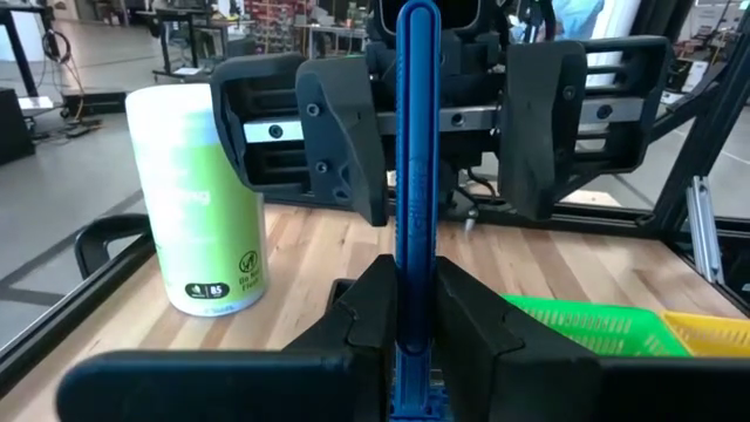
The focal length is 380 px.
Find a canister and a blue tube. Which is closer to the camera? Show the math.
Canister: pixel (199, 201), depth: about 32.6 cm
Blue tube: pixel (417, 176), depth: about 9.1 cm
Compare the depths: 9.1 < 32.6
Closer to the camera: blue tube
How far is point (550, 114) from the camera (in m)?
0.128
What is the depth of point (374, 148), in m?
0.119
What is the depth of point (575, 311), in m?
0.358
